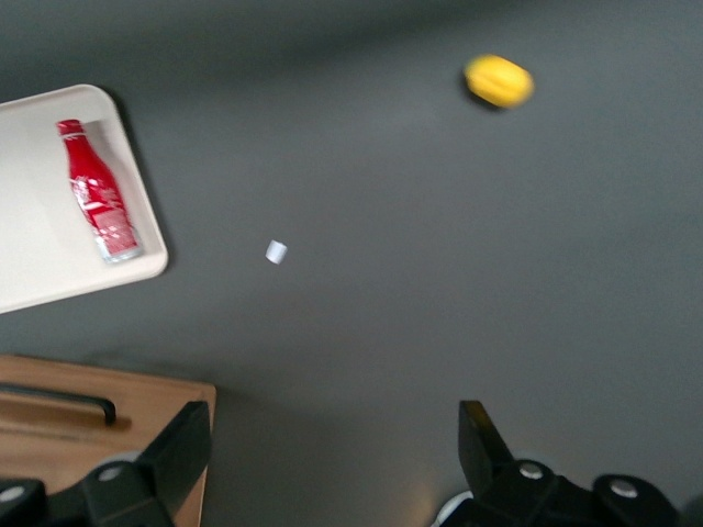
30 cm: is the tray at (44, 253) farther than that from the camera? yes
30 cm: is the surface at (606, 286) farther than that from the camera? yes
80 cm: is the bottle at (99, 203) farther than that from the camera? no
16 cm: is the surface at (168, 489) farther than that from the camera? no
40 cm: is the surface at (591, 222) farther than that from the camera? yes
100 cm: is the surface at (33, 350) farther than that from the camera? no
